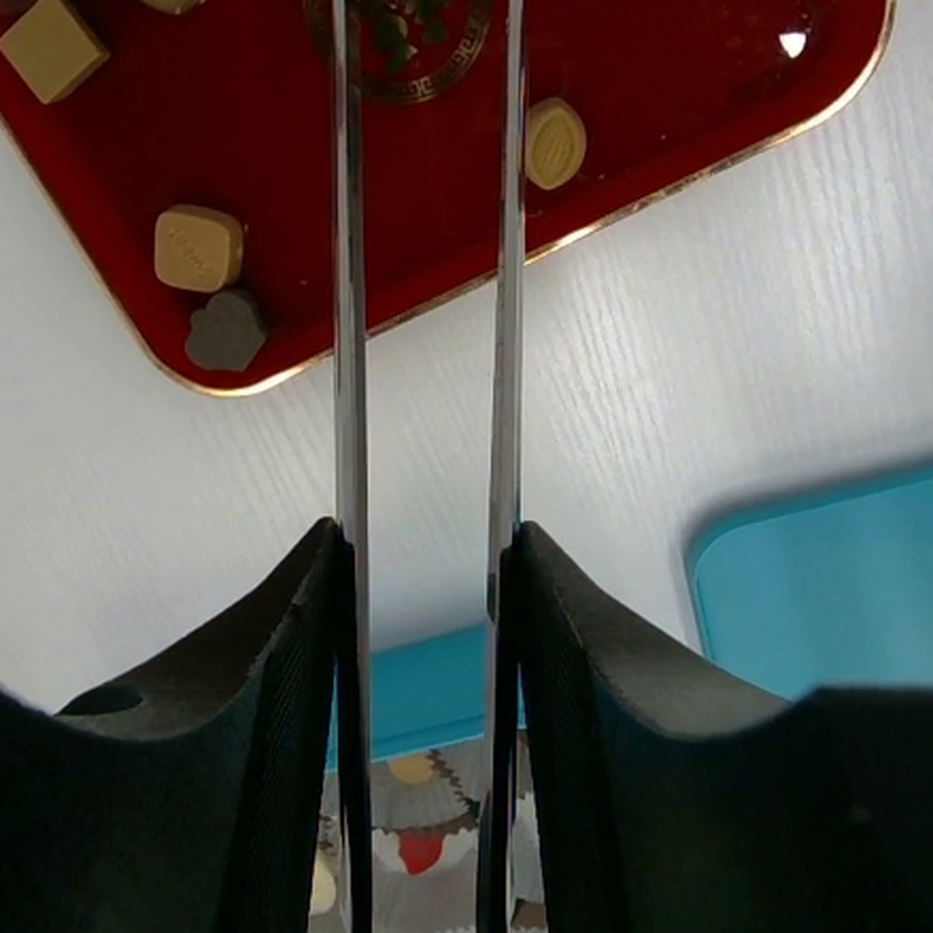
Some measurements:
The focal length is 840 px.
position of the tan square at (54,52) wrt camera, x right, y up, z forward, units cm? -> (-11.4, 11.2, 23.9)
